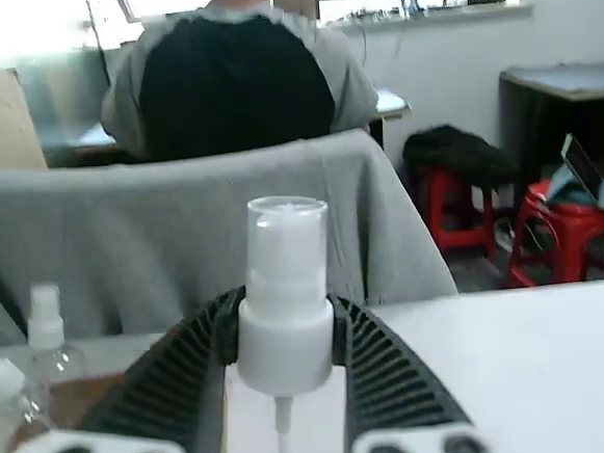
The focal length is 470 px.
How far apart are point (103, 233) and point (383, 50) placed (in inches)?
74.29

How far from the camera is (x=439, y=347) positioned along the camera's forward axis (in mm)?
464

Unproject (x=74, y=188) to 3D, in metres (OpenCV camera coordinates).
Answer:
(-0.211, -0.035, 0.436)

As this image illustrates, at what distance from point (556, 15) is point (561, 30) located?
0.239ft

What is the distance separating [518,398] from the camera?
40.1 cm

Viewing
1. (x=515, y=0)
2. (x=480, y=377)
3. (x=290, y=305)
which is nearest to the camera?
(x=290, y=305)

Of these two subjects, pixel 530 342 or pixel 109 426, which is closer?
pixel 109 426

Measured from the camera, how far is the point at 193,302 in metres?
0.50

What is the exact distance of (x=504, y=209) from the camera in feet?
6.49

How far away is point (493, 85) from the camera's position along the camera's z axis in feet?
7.16

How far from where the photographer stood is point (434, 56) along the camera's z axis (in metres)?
2.12

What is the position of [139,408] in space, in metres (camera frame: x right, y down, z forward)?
(-0.030, 0.033, 0.086)

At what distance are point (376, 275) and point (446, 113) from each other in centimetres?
192.1

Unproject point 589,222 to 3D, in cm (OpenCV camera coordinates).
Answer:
(82.1, -1.0, 136.6)

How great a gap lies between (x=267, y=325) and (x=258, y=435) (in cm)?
31.4

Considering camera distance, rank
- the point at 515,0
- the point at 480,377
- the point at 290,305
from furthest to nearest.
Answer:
the point at 515,0 > the point at 480,377 > the point at 290,305

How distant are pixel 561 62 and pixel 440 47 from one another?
0.57m

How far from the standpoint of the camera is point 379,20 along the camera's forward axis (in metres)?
2.04

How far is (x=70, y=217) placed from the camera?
0.45m

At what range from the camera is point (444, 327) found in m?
0.49

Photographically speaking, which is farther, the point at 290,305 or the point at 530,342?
the point at 530,342

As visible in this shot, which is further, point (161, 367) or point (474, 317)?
point (474, 317)

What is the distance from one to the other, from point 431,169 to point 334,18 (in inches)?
30.56
